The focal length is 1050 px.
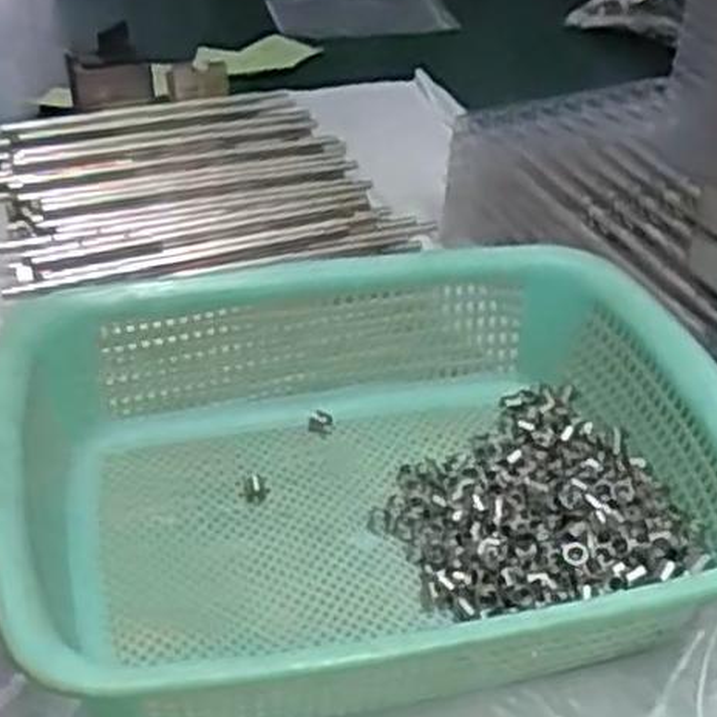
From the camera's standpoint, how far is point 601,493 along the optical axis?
0.47 metres

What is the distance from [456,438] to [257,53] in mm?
592

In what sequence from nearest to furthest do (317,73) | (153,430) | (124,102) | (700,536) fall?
(700,536)
(153,430)
(124,102)
(317,73)

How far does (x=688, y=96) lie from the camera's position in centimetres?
70.7

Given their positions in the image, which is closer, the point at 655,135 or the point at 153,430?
the point at 153,430

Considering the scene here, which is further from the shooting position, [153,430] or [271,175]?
[271,175]

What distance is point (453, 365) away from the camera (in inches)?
21.32

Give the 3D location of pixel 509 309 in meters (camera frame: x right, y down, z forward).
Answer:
(0.076, -0.023, 0.534)

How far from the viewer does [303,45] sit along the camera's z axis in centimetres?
100.9

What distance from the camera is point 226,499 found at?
48.5 cm

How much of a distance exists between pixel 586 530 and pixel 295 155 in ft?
1.30

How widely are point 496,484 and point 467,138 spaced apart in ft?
0.93

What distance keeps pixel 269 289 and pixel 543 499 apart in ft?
0.53

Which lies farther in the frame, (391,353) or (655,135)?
(655,135)

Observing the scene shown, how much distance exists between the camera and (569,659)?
41.1 centimetres

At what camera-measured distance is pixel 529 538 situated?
455 mm

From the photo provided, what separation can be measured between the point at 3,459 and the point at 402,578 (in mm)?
175

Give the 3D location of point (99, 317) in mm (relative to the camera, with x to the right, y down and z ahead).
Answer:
(-117, -18, 484)

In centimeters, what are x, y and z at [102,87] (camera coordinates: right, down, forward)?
(-18.4, -19.3, 78.6)

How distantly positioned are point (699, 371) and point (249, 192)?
373 mm

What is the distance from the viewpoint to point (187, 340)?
49.0 cm

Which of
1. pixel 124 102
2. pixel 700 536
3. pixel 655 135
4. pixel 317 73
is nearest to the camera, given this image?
pixel 700 536

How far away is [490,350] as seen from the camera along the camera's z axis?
0.54 metres
